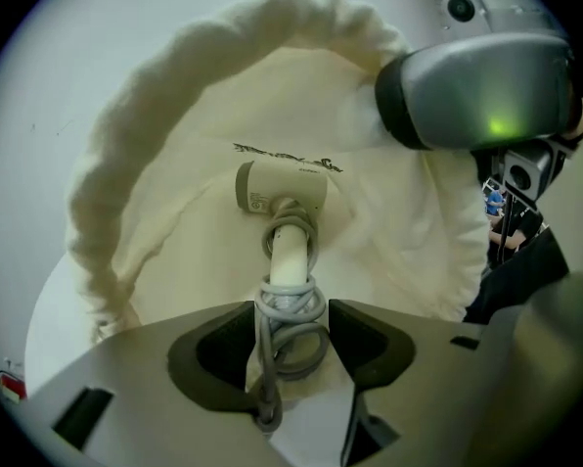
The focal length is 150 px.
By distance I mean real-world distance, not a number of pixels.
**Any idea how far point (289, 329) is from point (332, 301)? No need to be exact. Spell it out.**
three centimetres

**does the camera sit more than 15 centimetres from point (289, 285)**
no

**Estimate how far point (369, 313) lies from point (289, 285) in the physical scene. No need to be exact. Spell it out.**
five centimetres

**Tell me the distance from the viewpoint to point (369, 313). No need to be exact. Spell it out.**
six centimetres

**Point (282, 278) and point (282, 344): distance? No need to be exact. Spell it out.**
four centimetres

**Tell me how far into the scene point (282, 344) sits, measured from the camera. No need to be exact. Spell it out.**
eight centimetres

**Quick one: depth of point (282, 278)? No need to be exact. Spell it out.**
nine centimetres

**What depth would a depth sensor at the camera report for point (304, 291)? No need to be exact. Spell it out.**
nine centimetres

